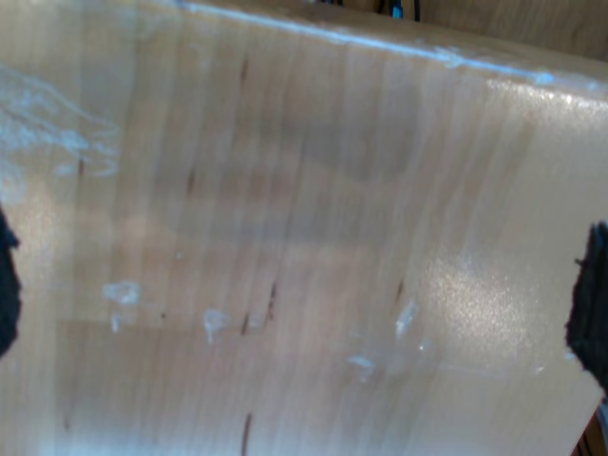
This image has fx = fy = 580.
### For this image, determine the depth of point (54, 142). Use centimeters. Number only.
8.3

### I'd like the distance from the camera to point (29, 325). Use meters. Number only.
0.096

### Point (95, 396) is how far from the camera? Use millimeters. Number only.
103

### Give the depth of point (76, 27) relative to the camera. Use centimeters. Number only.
7.7

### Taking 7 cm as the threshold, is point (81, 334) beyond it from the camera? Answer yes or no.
Yes.

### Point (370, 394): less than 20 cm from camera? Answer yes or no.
Yes.

